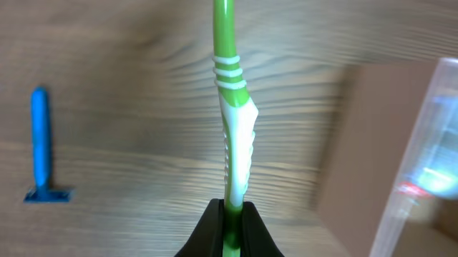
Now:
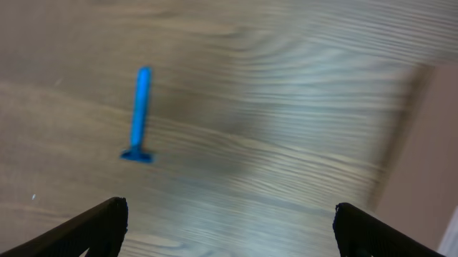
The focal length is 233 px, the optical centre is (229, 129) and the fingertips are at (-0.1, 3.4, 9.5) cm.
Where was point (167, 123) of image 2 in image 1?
[80, 152]
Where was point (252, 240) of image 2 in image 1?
out of view
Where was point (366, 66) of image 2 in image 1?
[295, 70]
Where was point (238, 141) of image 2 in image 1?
[171, 162]
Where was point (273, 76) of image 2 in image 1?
[201, 88]
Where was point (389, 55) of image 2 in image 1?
[317, 56]
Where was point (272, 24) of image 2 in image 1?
[192, 29]
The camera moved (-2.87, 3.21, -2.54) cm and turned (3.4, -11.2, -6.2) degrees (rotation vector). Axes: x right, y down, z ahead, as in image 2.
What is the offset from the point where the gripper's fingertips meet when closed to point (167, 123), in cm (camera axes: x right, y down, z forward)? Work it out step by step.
In image 1: (80, 152)
Lens distortion: small
Corrected for the turn = (80, 152) rotated by (-3.4, 11.2, 6.2) degrees = (135, 151)
Shift in x = 135 - 167 = -32 px
Pixels from centre = 135 - 229 = -94 px
Depth = (focal length * move right - pixels from centre * move ahead) / shift = (233 * (-2.87) - (-94) * (-2.54)) / (-32) = (-668.71 - 238.76) / (-32) = -907.47 / (-32) = 28.4 cm
Right of the camera = (x - centre x) * depth / focal length = (167 - 229) * 28.4 / 233 = -7.6 cm
Down from the camera = (y - centre y) * depth / focal length = (123 - 129) * 28.4 / 233 = -0.7 cm
Offset = (right, down, depth) - fingertips = (-7.6, -0.7, 28.4) - (-0.1, 3.4, 9.5) = (-7.5, -4.1, 18.9) cm
Between the fingers? no
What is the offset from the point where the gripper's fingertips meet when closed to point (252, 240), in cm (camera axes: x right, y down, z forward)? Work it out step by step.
In image 1: out of view, so can't triangulate
Estimated depth: about 30.4 cm
Right of the camera: about 3.0 cm
Down from the camera: about 14.7 cm
Offset = (right, down, depth) - fingertips = (3.0, 14.7, 30.4) - (-0.1, 3.4, 9.5) = (3.1, 11.3, 20.9) cm
Between the fingers? no
